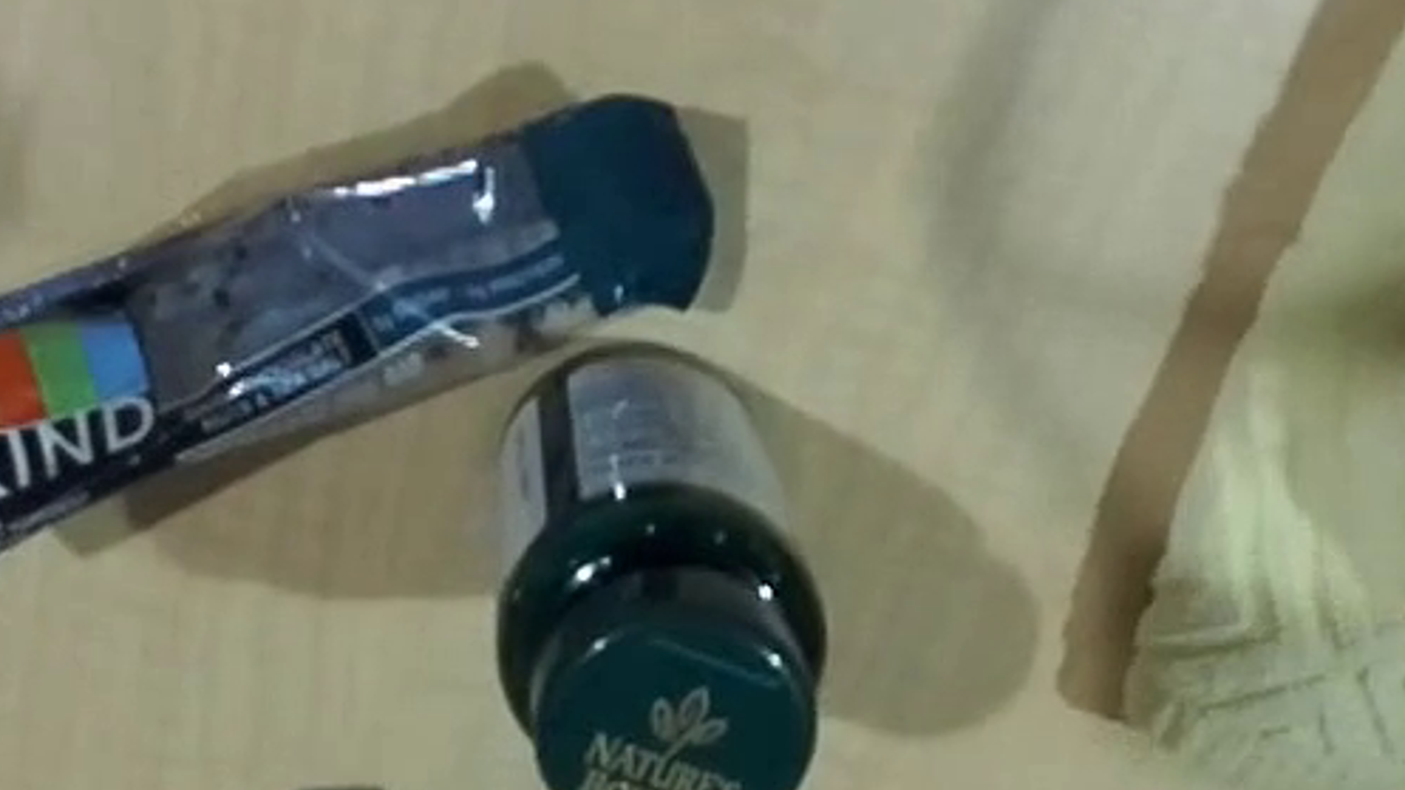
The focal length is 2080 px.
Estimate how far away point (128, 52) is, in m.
0.349
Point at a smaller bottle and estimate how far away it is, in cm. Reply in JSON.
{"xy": [678, 613], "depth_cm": 28.1}
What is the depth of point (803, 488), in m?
0.388
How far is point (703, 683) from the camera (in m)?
0.281
